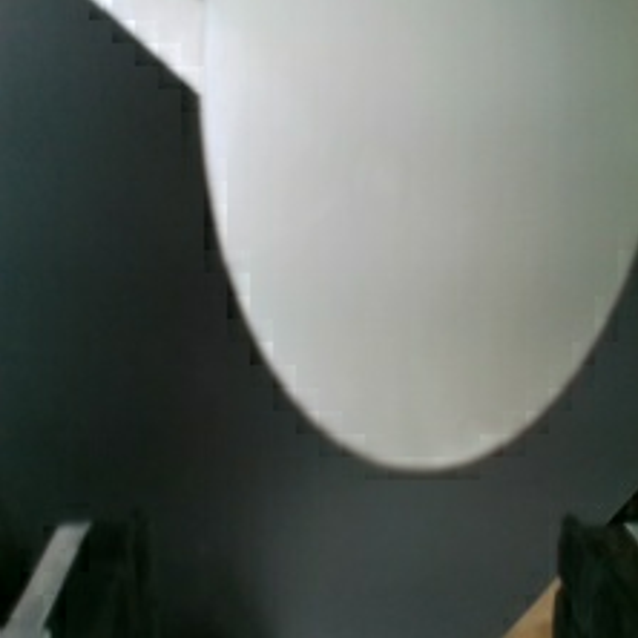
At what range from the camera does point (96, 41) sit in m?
0.21

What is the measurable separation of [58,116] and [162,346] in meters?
0.09

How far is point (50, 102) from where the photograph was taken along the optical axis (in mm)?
221

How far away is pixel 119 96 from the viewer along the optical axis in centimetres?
21.7

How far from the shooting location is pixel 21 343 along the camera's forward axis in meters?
0.28

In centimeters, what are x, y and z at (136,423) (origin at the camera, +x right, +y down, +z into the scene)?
(-11.9, 3.8, 29.8)

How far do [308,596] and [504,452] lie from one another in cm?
15.8

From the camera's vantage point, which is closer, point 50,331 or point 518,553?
point 50,331

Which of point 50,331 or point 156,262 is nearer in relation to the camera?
point 156,262

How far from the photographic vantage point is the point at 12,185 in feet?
0.79

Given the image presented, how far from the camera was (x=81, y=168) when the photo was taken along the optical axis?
0.23 meters

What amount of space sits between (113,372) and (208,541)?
0.10m

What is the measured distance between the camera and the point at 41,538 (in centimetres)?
35.4

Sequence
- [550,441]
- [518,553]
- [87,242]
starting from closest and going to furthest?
1. [87,242]
2. [550,441]
3. [518,553]

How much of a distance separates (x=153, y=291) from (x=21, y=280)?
77 mm

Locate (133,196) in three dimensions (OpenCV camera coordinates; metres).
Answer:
(-0.096, -0.036, 0.236)

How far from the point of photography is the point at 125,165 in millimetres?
230

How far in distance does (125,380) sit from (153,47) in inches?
5.90

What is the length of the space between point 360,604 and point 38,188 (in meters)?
0.26

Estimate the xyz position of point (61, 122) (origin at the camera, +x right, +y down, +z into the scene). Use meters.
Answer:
(-0.126, -0.054, 0.224)

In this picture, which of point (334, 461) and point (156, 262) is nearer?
point (156, 262)

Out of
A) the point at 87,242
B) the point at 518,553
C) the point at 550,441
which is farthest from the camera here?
the point at 518,553

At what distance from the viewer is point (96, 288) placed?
0.853 ft
